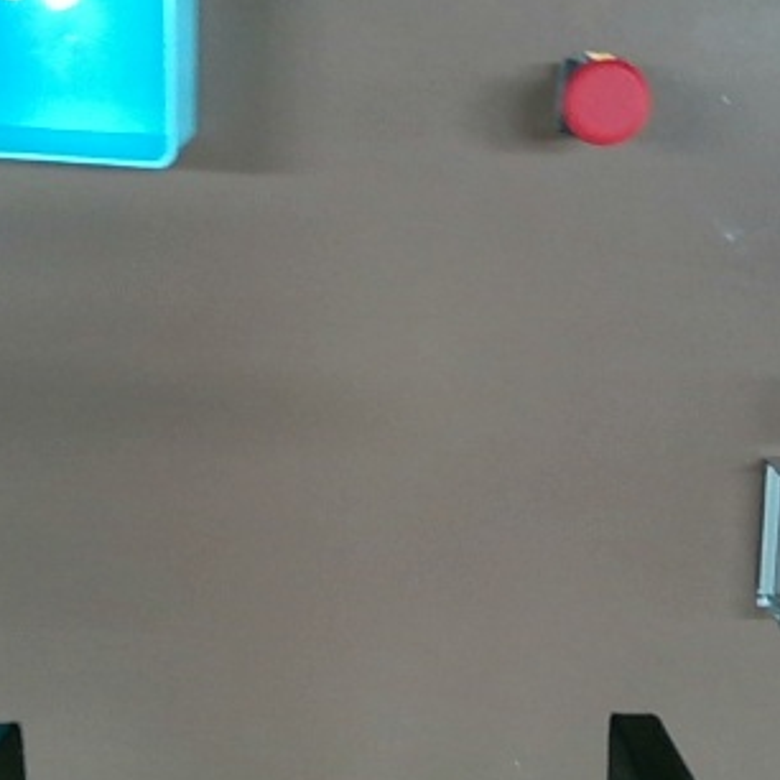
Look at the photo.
- Estimate the distance from the camera to the cyan box. [inches] Round it. Just the number.
= 20
- Can the hand, opened 1 inch, get around the red button? True or false?
= False
